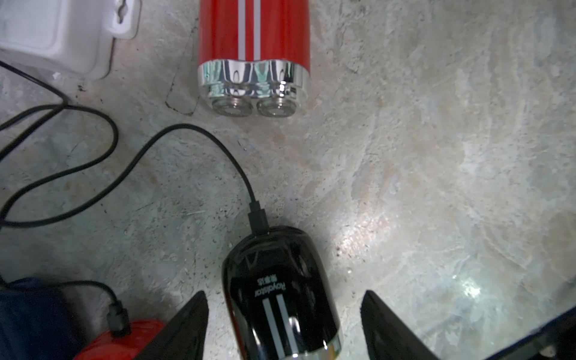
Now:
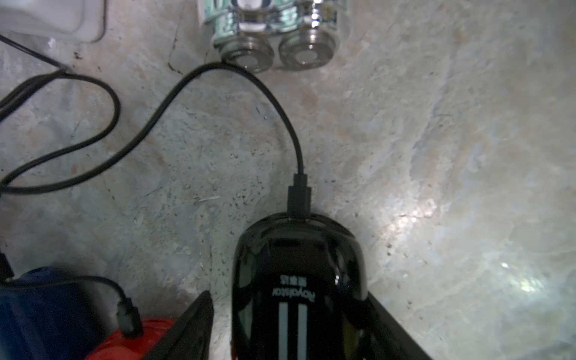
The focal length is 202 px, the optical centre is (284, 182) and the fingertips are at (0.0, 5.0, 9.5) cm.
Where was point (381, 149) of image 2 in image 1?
[331, 176]
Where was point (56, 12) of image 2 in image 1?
[74, 59]
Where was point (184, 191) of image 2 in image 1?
[173, 206]
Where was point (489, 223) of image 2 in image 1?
[404, 230]
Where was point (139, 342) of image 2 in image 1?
[128, 339]
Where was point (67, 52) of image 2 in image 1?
[71, 84]
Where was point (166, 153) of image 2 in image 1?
[159, 173]
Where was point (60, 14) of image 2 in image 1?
[77, 61]
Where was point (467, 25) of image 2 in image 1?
[384, 95]
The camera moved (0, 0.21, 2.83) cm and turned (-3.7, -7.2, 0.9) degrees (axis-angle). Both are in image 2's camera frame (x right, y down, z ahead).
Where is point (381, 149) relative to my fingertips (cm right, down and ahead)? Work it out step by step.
Match in image 1: (331, 176)
Lens distortion: small
Corrected for the turn = (331, 176) rotated by (3.7, 7.2, -0.9) degrees = (359, 161)
Disparity in x = 359 - 381 = -22 px
Pixels from centre = 359 - 284 = 75 px
Depth = (focal length × move right - pixels from centre × move ahead) / disparity = (202 × 0 - 75 × 2.83) / (-22) = (0 - 212.25) / (-22) = -212.25 / (-22) = 9.6 cm
Right of the camera = (x - centre x) × depth / focal length = (381 - 284) × 9.6 / 202 = 4.6 cm
Down from the camera = (y - centre y) × depth / focal length = (149 - 182) × 9.6 / 202 = -1.6 cm
Offset = (right, down, depth) - fingertips = (4.6, -1.6, 9.6) - (0.0, 5.0, 9.5) = (4.6, -6.6, 0.1) cm
Between the fingers? no
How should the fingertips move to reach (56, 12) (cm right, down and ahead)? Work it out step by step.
Match in image 1: (74, 59)
Lens distortion: small
Corrected for the turn = (74, 59) rotated by (3.7, 7.2, -0.9) degrees = (113, 59)
Disparity in x = 113 - 56 = 57 px
Pixels from centre = 113 - 284 = -171 px
Depth = (focal length × move right - pixels from centre × move ahead) / disparity = (202 × 0 - (-171) × 2.83) / 57 = (0 - (-483.93)) / 57 = 483.93 / 57 = 8.5 cm
Right of the camera ≈ -9.6 cm
Down from the camera ≈ -6.8 cm
Offset = (right, down, depth) - fingertips = (-9.6, -6.8, 8.5) - (0.0, 5.0, 9.5) = (-9.6, -11.8, -1.0) cm
Between the fingers? no
